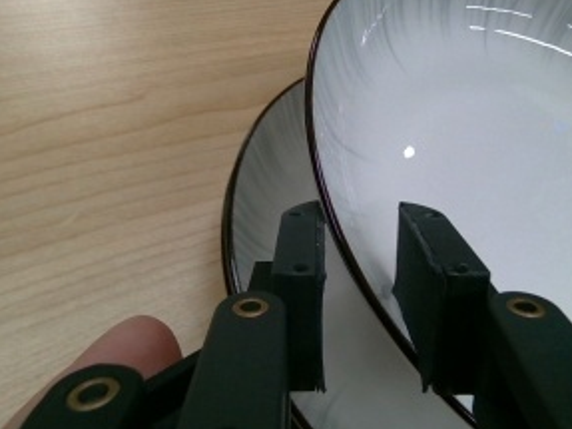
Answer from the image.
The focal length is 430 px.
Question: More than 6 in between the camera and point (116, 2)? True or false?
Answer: true

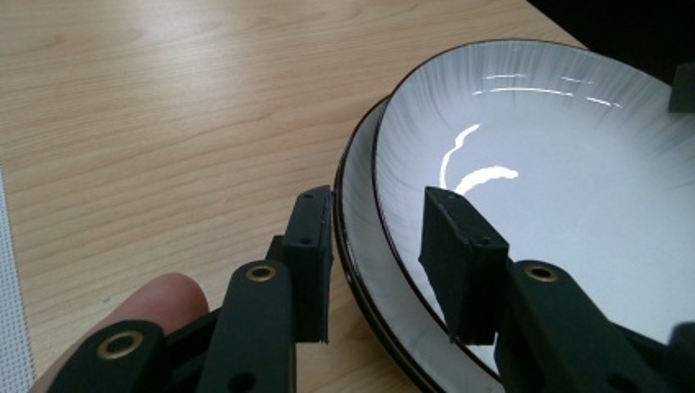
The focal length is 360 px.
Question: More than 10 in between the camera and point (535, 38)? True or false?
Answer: true

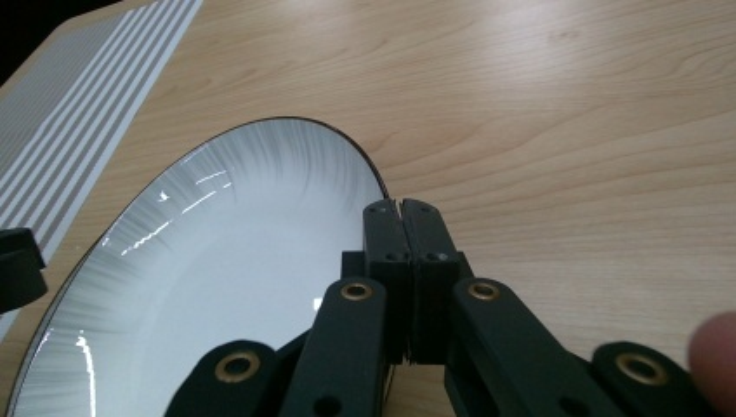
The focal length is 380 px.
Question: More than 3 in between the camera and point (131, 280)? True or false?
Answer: true

